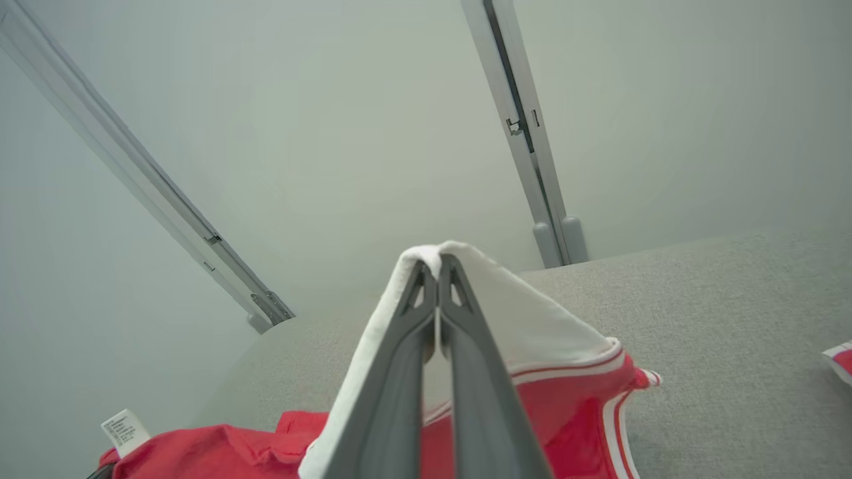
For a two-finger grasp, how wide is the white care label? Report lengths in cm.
2.6 cm
